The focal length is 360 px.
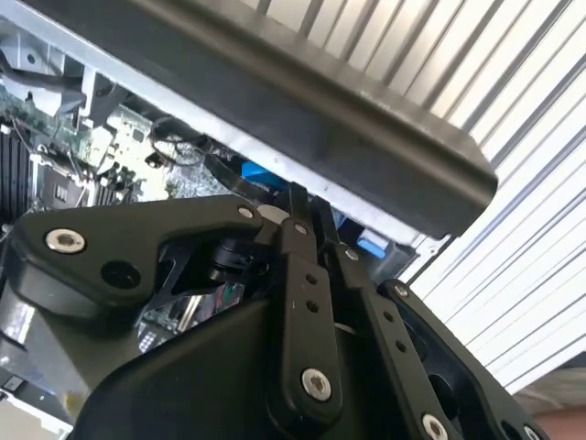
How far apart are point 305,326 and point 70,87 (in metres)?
0.272

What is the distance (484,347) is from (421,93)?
0.311 meters

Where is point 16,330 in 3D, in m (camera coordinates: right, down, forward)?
(-0.051, 0.020, 0.066)

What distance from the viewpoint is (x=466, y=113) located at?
310mm

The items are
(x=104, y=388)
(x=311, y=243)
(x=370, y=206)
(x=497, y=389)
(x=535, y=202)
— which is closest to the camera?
(x=104, y=388)

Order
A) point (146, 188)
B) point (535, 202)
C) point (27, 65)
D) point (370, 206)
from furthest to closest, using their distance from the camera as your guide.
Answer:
point (146, 188)
point (535, 202)
point (27, 65)
point (370, 206)

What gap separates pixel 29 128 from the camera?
15.28 inches

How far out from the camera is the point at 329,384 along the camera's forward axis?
0.213ft

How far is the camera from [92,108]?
19.9cm

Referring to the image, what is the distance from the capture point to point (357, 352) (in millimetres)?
85

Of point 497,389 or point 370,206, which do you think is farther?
point 370,206

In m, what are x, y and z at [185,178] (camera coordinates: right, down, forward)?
(-0.111, -0.043, 0.375)

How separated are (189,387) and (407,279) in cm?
15.5

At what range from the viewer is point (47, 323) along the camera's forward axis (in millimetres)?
63

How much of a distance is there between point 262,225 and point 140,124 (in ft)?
0.977

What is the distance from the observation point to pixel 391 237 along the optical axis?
0.598 ft

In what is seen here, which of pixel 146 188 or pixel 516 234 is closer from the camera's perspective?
pixel 516 234

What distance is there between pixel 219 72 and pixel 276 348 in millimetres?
132

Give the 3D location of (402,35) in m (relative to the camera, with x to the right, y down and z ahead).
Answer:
(0.090, -0.150, 0.293)

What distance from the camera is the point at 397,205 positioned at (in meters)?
0.172

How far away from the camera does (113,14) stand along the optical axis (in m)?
0.158

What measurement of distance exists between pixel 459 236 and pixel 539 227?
23.1 centimetres

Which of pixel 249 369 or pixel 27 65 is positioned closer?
pixel 249 369
